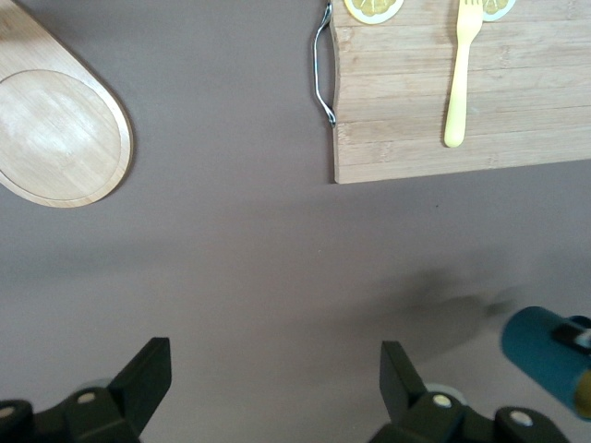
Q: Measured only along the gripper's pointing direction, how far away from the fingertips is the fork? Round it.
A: 24cm.
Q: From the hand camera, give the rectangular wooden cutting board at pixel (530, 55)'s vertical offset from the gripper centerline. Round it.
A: 22cm up.
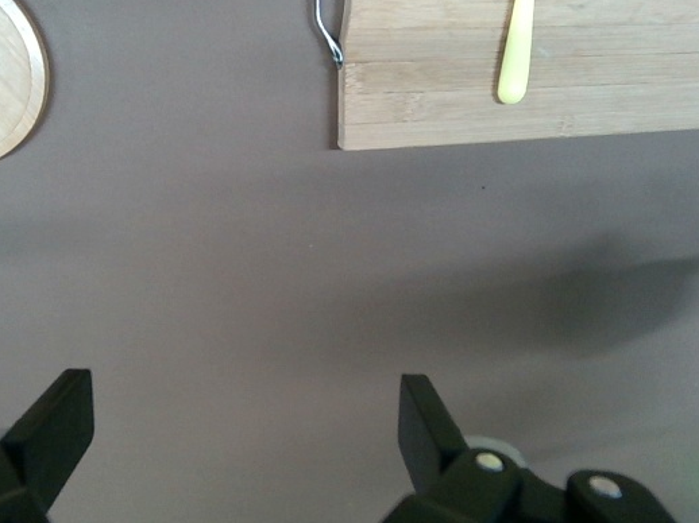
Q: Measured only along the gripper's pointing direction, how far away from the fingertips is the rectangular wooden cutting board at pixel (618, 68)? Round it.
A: 26cm.
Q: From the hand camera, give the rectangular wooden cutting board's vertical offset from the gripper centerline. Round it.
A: 15cm up.
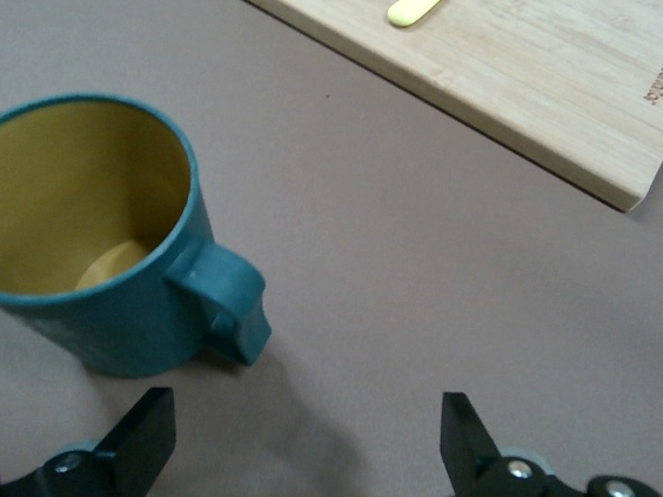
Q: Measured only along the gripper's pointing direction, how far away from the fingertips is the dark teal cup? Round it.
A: 5cm.
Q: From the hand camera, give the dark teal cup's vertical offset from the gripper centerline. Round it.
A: 6cm up.
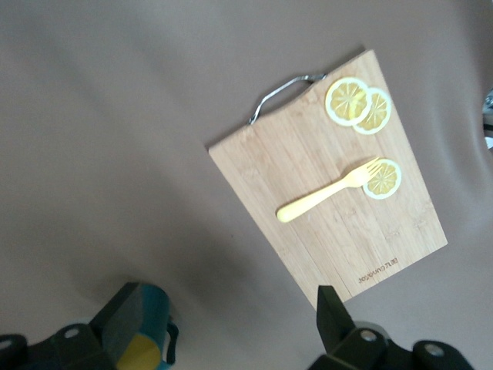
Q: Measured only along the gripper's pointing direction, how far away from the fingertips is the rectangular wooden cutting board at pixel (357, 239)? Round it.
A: 28cm.
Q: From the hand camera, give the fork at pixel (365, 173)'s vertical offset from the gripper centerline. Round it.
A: 6cm up.
